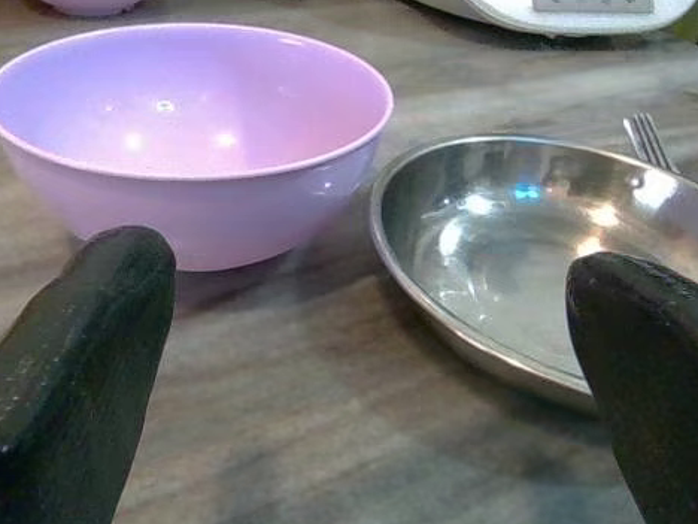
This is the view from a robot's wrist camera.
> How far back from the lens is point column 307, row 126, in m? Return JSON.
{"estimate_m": 0.260}
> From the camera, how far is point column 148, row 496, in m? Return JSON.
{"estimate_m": 0.159}
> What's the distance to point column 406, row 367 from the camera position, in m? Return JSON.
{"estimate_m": 0.203}
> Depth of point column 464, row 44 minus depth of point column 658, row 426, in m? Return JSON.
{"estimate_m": 0.423}
